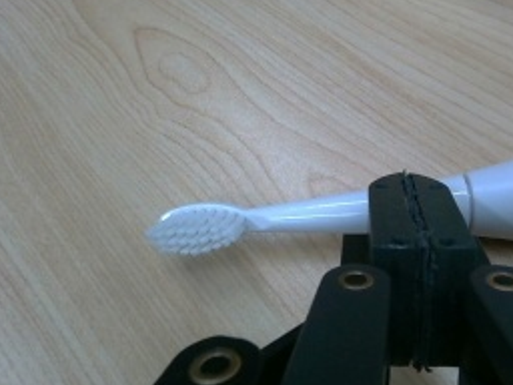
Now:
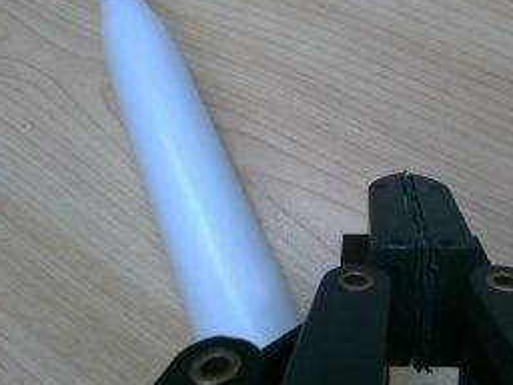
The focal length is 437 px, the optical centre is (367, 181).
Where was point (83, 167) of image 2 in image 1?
[283, 283]
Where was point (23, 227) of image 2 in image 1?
hidden
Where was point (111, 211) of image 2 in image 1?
hidden
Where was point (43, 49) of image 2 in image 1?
[245, 110]
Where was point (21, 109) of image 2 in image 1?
[217, 186]
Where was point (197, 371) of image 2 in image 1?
on the gripper
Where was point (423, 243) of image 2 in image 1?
on the gripper
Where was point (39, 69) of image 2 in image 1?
[239, 136]
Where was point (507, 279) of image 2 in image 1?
on the gripper
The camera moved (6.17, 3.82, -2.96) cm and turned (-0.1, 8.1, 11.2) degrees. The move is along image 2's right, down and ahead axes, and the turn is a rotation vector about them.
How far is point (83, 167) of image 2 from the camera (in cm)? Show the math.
Match in image 1: (283, 283)
Lens distortion: small
With the camera's turn undone = (283, 283) rotated by (0.1, -8.1, -11.2) degrees = (240, 307)
Disparity in x = 240 - 83 = 157 px
Pixels from centre = 240 - 367 = -127 px
Depth = (focal length * move right - pixels from centre * move ahead) / disparity = (437 * 6.17 - (-127) * (-2.96)) / 157 = (2696.29 - 375.92) / 157 = 2320.37 / 157 = 14.8 cm
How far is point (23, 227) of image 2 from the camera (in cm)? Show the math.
Match in image 1: hidden, so can't triangulate
Depth by eye ≈ 13.6 cm
